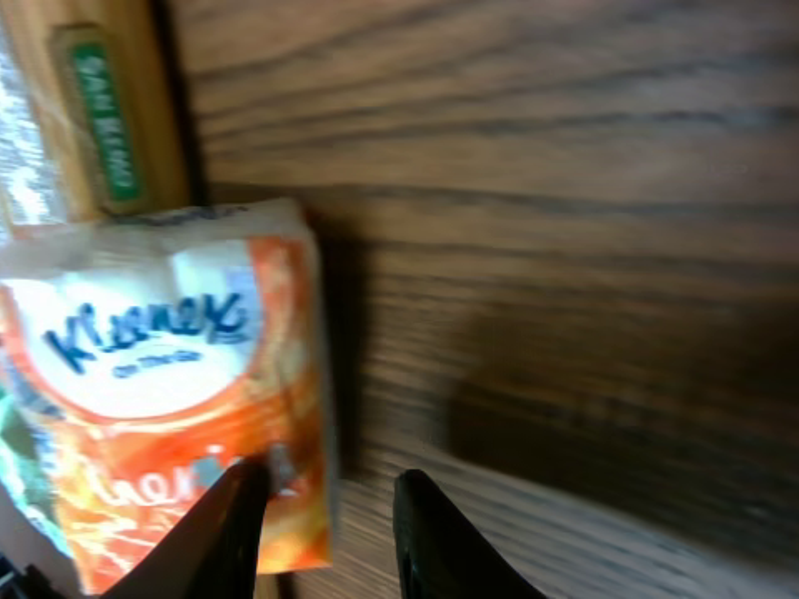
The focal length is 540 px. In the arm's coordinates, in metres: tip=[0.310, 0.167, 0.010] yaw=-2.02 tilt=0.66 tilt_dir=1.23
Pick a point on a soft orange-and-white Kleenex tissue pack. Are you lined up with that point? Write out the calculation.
Soft orange-and-white Kleenex tissue pack: pixel (150, 315)
Going straight down, the gripper lands at: (343, 479)
Offset right in the picture: about -0.023 m
Offset up in the picture: about 0.034 m
Picture right, in the arm's axes = (cos(yaw), sin(yaw)) = (cos(-2.02), sin(-2.02)) = (-0.434, -0.901)
Picture up, in the arm's axes = (-sin(yaw), cos(yaw)) = (0.901, -0.434)
Move = offset right * picture right + offset up * picture up = -0.023 * (-0.434, -0.901) + 0.034 * (0.901, -0.434) = (0.041, 0.006) m
New position = tip + move = (0.310, 0.167) + (0.041, 0.006) = (0.351, 0.173) m
Length of the move = sqrt(0.041^2 + 0.006^2) = 0.041 m
Lined up (within 0.02 m)? 0.041 >= 0.02, so no
